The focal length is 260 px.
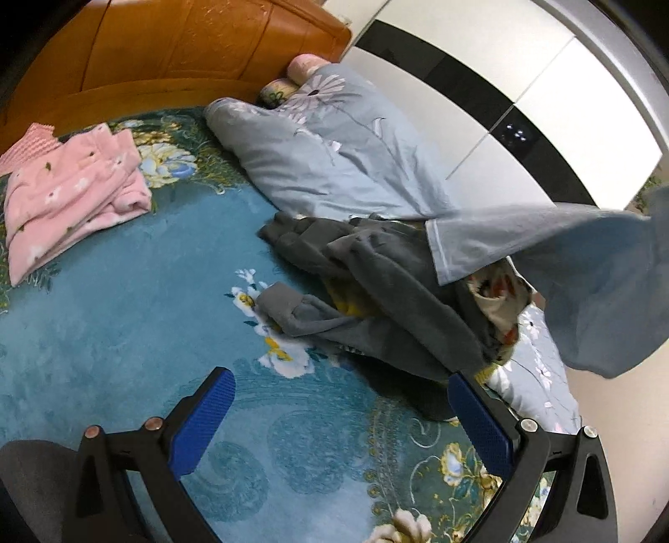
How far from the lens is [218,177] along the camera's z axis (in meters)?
0.507

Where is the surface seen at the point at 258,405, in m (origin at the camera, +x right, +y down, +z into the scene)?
(-0.099, 0.144, 0.279)

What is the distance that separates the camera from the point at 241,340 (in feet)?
1.055

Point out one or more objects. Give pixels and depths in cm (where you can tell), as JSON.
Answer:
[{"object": "light blue garment", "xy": [586, 267]}, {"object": "teal floral bedspread", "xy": [126, 318], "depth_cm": 24.1}, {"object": "crumpled dark grey garment", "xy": [376, 276], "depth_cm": 35.0}, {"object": "folded pink floral garment", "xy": [71, 201]}, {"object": "wooden headboard", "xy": [167, 46]}, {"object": "grey-blue floral quilt", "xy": [335, 150]}]

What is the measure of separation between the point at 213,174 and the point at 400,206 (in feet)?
1.707

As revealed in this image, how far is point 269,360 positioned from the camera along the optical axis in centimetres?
32.7

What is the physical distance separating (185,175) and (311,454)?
22.93 inches

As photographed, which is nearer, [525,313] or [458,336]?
[458,336]

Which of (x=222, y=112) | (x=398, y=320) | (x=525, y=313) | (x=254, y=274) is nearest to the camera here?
(x=398, y=320)

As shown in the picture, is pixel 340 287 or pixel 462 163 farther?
pixel 462 163

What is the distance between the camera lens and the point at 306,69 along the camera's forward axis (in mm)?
800

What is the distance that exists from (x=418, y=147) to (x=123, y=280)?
1.016m

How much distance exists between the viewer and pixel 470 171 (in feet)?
4.506

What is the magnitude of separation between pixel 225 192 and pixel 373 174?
1.786 feet

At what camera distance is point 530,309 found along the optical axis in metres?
1.118

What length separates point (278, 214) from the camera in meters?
0.478

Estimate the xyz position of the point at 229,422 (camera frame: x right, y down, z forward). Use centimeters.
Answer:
(-12.6, 15.4, 24.6)

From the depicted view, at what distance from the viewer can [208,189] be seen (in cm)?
46.5
